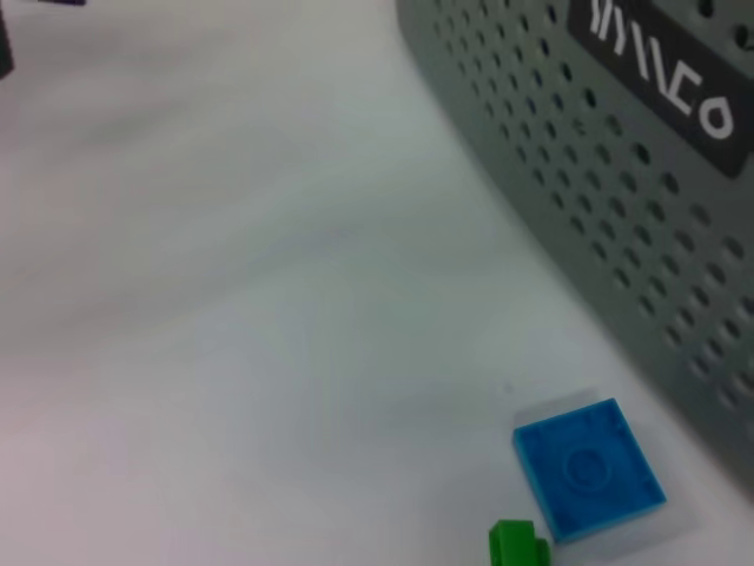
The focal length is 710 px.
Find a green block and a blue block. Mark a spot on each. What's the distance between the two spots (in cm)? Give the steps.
Green block: pixel (514, 543), depth ≈ 18.9 cm
Blue block: pixel (593, 480), depth ≈ 20.3 cm
Offset in the image plane ≈ 2.8 cm
Depth offset = 20.3 - 18.9 = 1.4 cm
Total distance = sqrt(offset in the image plane^2 + depth offset^2) = sqrt(2.8^2 + 1.4^2) = 3.1 cm
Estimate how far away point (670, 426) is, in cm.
22.0
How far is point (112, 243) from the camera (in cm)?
26.8
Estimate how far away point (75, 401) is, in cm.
23.5
